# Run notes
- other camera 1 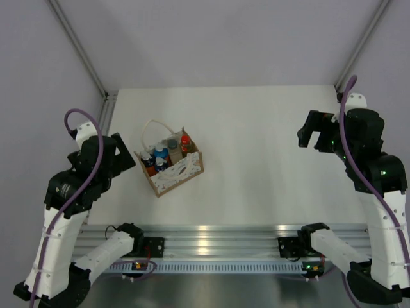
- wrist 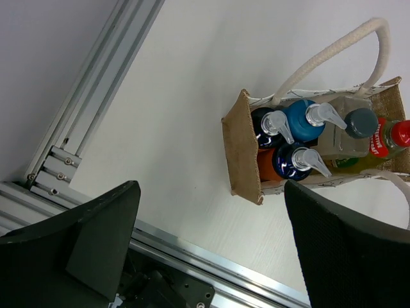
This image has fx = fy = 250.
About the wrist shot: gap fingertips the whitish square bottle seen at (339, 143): 0.23 metres.
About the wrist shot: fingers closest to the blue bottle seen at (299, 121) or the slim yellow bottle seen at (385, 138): The blue bottle.
